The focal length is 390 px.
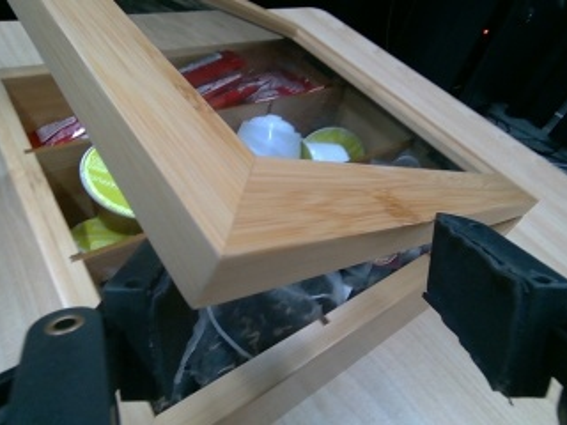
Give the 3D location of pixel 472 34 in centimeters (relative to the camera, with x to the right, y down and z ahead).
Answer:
(69.8, -65.9, 141.6)

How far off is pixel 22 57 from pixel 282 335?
372 millimetres

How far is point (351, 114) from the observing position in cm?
28.5

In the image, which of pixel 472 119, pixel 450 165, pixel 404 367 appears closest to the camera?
pixel 404 367

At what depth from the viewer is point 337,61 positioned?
0.987 ft

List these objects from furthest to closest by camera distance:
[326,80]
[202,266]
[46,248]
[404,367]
[326,80]
[404,367]
[46,248]
[202,266]

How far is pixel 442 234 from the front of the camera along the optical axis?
0.299 feet

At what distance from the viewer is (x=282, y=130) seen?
0.762ft

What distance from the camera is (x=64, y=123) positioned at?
9.33 inches

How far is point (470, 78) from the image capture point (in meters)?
1.563

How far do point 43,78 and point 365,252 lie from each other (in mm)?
223

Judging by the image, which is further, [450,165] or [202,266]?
[450,165]

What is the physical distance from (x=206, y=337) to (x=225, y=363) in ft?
0.041

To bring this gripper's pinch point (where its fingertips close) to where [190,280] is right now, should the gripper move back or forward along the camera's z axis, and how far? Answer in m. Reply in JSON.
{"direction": "back", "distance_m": 0.046}

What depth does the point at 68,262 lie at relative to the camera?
0.144 meters

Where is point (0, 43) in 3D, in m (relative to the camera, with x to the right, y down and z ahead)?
(-0.271, -0.162, 0.366)

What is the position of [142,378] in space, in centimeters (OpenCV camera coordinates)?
(-2.5, 2.9, 6.8)

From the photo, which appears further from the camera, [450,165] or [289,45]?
[289,45]

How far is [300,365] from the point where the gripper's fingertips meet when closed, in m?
0.053

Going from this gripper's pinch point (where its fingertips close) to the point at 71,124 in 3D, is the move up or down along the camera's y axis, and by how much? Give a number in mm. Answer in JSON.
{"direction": "up", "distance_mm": 61}

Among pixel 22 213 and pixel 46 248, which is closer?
pixel 46 248

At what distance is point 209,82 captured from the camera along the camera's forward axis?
26.2 centimetres

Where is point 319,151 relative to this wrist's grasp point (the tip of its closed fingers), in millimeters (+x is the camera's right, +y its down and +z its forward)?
(14, -45, 131)

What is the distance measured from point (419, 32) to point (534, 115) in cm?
90.3

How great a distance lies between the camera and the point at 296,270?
8.0 cm

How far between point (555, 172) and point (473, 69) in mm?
1336

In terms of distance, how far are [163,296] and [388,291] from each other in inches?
4.67
